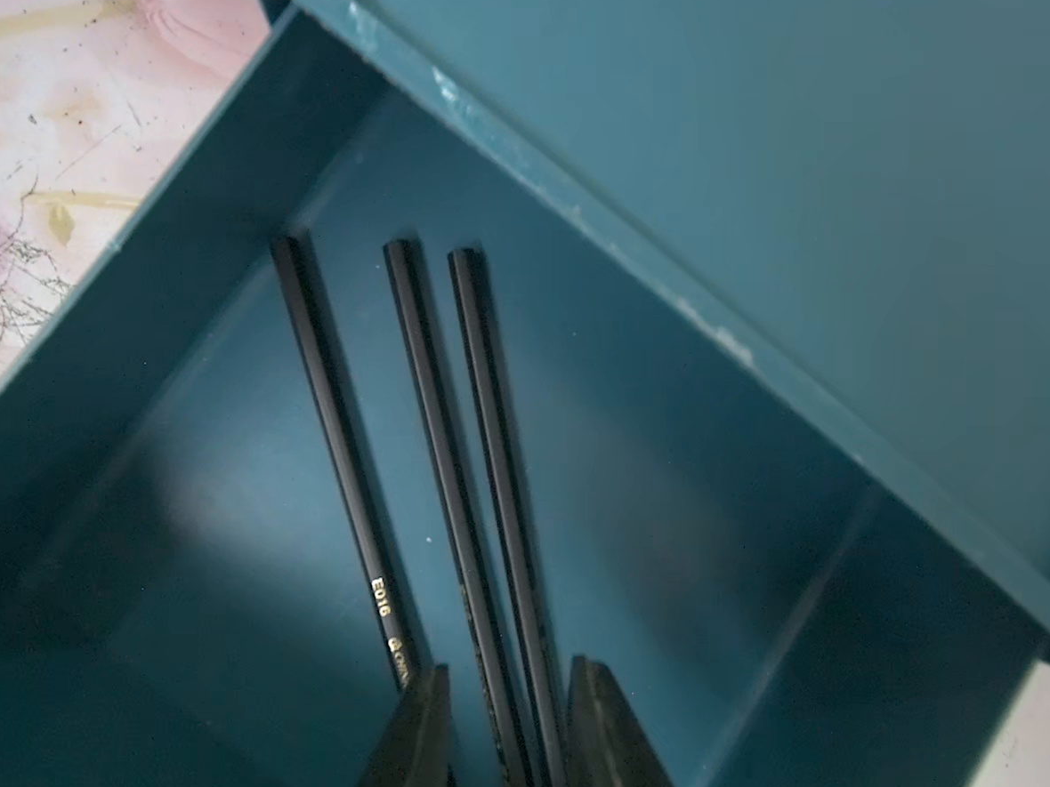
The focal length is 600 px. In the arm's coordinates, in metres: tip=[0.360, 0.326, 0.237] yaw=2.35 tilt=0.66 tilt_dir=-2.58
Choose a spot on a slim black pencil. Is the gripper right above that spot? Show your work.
Slim black pencil: at (472, 294)
Where the gripper would land: (464, 610)
Offset right in the picture ≈ -0.001 m
Offset up in the picture ≈ 0.078 m
Picture right, in the arm's axes = (cos(yaw), sin(yaw)) = (cos(2.35), sin(2.35)) = (-0.703, 0.711)
Picture up, in the arm's axes = (-sin(yaw), cos(yaw)) = (-0.711, -0.703)
Move = offset right × picture right + offset up × picture up = -0.001 × (-0.703, 0.711) + 0.078 × (-0.711, -0.703) = (-0.055, -0.056) m
Goal = tip + move = (0.360, 0.326) + (-0.055, -0.056) = (0.305, 0.270) m
Length of the move = √((-0.055)² + (-0.056)²) = 0.078 m
Lined up (within 0.02 m)? 0.078 ≥ 0.02, so no
